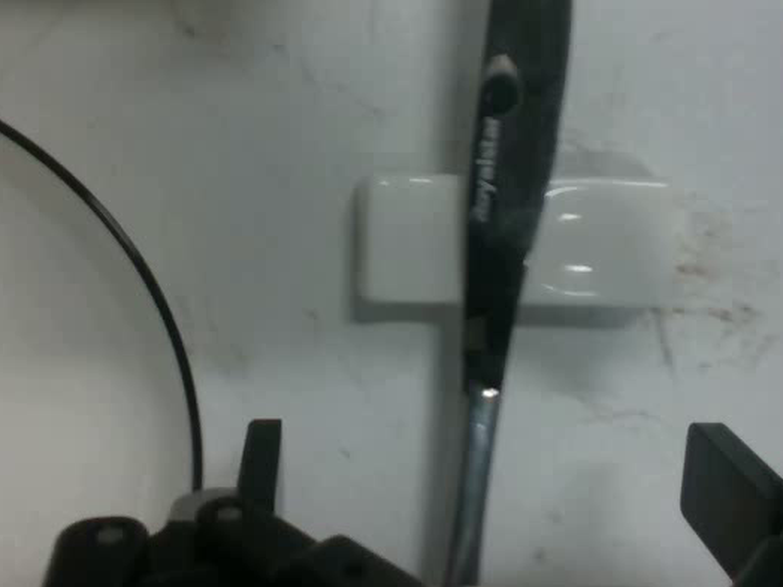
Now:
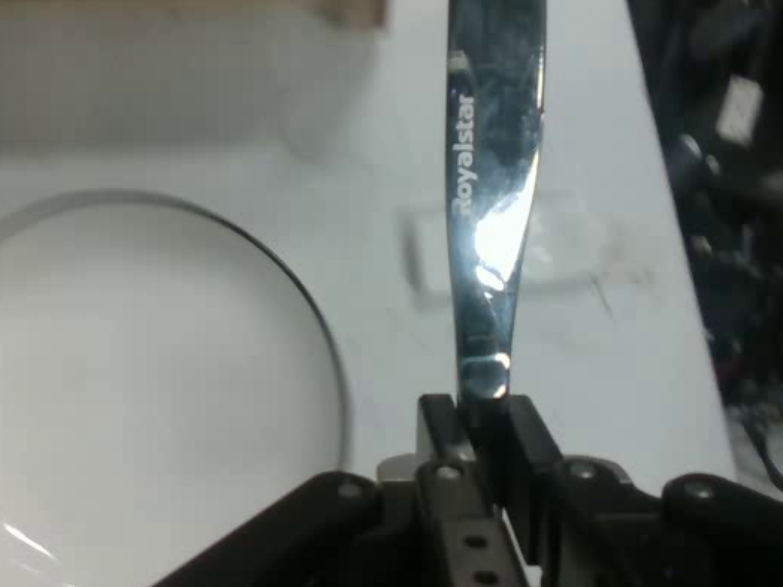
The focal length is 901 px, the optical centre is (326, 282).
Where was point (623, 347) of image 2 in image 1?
[682, 420]
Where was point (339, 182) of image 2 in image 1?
[256, 88]
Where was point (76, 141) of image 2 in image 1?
out of view
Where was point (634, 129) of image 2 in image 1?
[768, 60]
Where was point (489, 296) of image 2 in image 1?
moved
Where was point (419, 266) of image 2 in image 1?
[369, 247]
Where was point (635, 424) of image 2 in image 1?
[678, 543]
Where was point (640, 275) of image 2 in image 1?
[730, 309]
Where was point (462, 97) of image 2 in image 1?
moved
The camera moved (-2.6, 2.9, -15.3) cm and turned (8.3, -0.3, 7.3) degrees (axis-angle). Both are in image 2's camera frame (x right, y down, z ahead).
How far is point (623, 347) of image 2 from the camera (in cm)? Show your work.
Match in image 1: (682, 420)
Lens distortion: small
With the camera's turn undone = (682, 420) rotated by (-8.3, 0.3, -7.3) degrees = (722, 509)
Parallax in y = 509 - 347 = 162 px
Pixels from centre = 509 - 282 = 227 px
Depth = (focal length * move down - pixels from centre * move ahead) / parallax = (901 * 2.9 - 227 * (-15.3)) / 162 = (2612.9 - (-3473.1)) / 162 = 6086 / 162 = 37.6 cm
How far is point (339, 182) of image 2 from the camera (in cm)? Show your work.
Match in image 1: (256, 88)
Lens distortion: small
With the camera's turn undone = (256, 88) rotated by (-8.3, 0.3, -7.3) degrees = (247, 231)
Parallax in x = 247 - 339 = -92 px
Pixels from centre = 247 - 326 = -79 px
Depth = (focal length * move right - pixels from centre * move ahead) / parallax = (901 * (-2.6) - (-79) * (-15.3)) / (-92) = (-2342.6 - 1208.7) / (-92) = -3551.3 / (-92) = 38.6 cm
